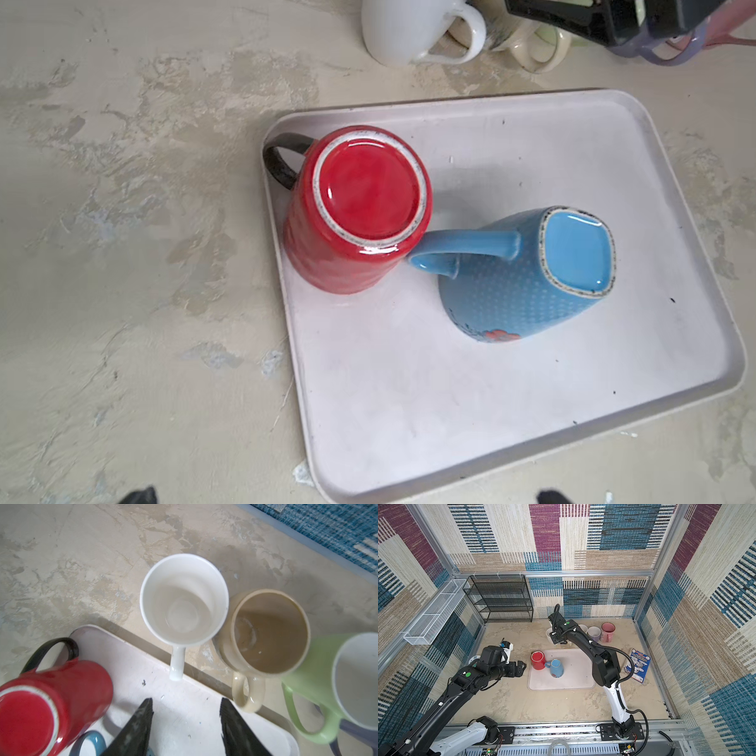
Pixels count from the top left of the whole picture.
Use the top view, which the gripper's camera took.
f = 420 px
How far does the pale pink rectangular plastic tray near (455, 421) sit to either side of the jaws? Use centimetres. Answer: right by 7.4cm
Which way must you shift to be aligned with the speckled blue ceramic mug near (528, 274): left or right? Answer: right
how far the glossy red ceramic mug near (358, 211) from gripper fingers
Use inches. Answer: 5.9in
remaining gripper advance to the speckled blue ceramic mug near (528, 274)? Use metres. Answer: 0.145m
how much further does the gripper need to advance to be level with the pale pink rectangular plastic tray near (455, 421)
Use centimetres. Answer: 14.8cm
